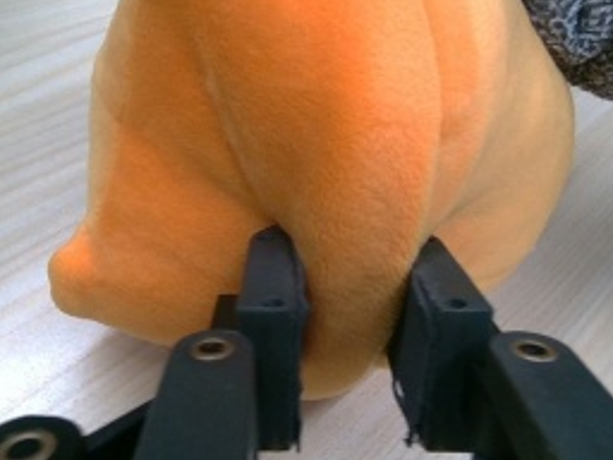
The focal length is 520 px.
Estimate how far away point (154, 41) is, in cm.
8.5
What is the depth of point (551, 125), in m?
0.12
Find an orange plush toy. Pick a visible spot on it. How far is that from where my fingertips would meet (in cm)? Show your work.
Where the fingertips would meet: at (341, 279), depth ~ 11.4 cm
Orange plush toy: at (334, 101), depth ~ 7.8 cm
Ahead = object depth - fingertip depth = 7.8 - 11.4 = -3.6 cm
Right of the fingertips ~ -0.4 cm
Down from the fingertips ~ -2.9 cm
Distance = sqrt(ahead**2 + right**2 + down**2) = sqrt((-3.6)**2 + (-0.4)**2 + (-2.9)**2) = 4.6 cm
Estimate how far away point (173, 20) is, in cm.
8.2
